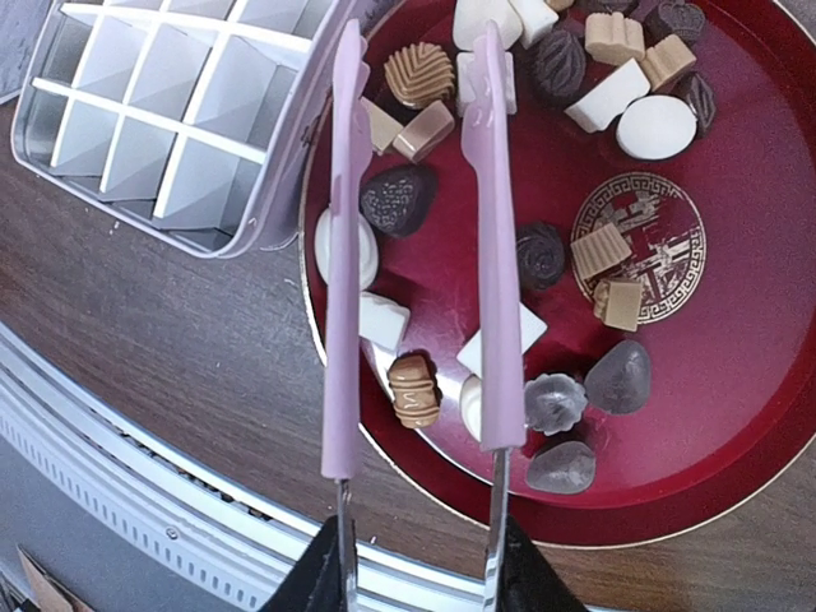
Which thirds line would the white divided box at x=157, y=102 have to cross the centre of the frame to reach: right or left?
right
Would the centre of the photo get closer to the white divided box at x=157, y=102 if the white divided box at x=157, y=102 were nudged slightly rightward?
yes
To push the red plate at x=727, y=420 off the farther of the photo's left and right edges, which side of it do I poke, left or right?
right
